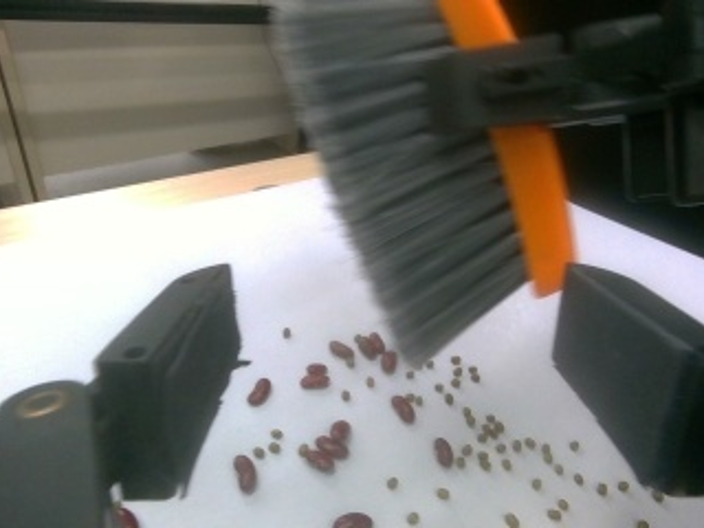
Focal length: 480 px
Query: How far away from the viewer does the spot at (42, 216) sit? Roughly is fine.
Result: Roughly 40 centimetres.
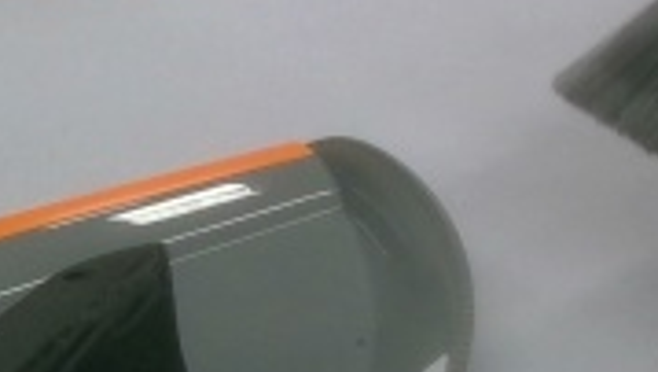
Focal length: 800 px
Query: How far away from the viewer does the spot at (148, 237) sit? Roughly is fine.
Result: Roughly 24 centimetres.
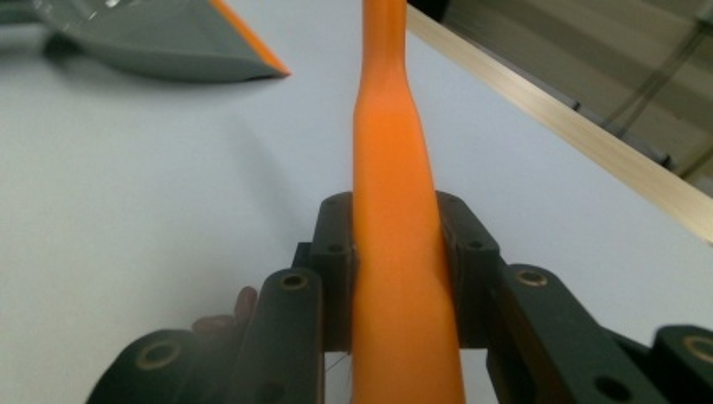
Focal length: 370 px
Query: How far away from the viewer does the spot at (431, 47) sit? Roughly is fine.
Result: Roughly 37 centimetres.
